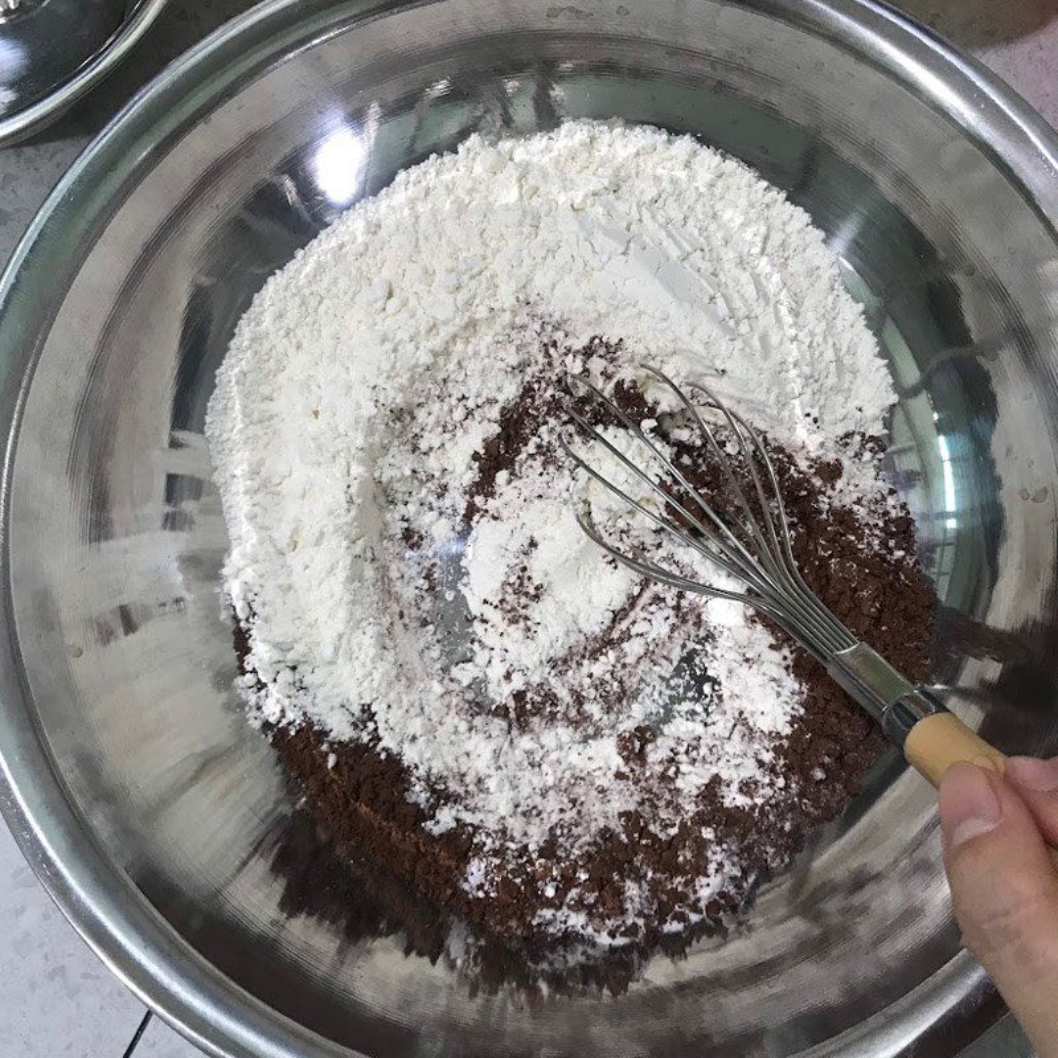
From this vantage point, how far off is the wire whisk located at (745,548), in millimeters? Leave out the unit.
313

